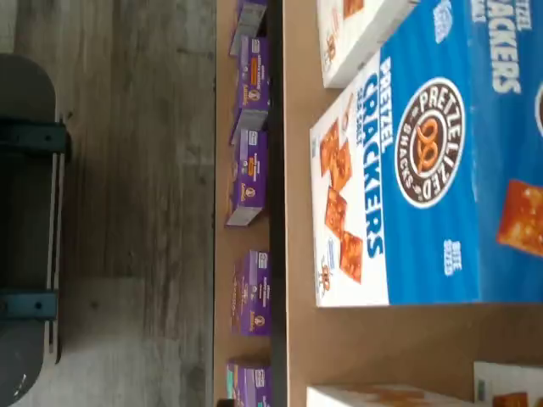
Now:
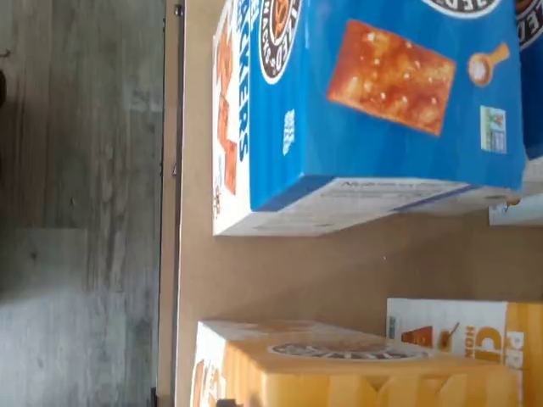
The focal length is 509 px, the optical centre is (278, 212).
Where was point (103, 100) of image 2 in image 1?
[158, 156]
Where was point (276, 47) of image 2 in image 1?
[421, 178]
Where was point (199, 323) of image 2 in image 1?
[310, 389]
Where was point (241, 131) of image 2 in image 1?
[370, 232]
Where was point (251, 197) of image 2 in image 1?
[390, 293]
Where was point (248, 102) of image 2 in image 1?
[380, 210]
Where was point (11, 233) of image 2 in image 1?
[73, 284]
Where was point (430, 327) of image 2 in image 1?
[525, 393]
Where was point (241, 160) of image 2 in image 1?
[370, 257]
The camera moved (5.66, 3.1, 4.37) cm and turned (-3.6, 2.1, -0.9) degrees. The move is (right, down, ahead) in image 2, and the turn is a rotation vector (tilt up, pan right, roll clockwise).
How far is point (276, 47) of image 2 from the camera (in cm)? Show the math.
Same point in image 1: (421, 178)
Lens distortion: small
With the camera's turn undone = (421, 178) rotated by (3.6, -2.1, 0.9) degrees = (403, 148)
Shift in x = 403 − 276 = 127 px
Pixels from centre = 403 − 278 = 125 px
Depth = (focal length × move right − pixels from centre × move ahead) / shift = (509 × 5.66 − 125 × 4.37) / 127 = (2880.94 − 546.25) / 127 = 2334.69 / 127 = 18.4 cm
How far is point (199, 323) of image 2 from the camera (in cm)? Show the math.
Same point in image 1: (310, 389)
Lens distortion: small
With the camera's turn undone = (310, 389) rotated by (3.6, -2.1, 0.9) degrees = (288, 354)
Shift in x = 288 − 199 = 89 px
Pixels from centre = 288 − 278 = 10 px
Depth = (focal length × move right − pixels from centre × move ahead) / shift = (509 × 5.66 − 10 × 4.37) / 89 = (2880.94 − 43.7) / 89 = 2837.24 / 89 = 31.9 cm
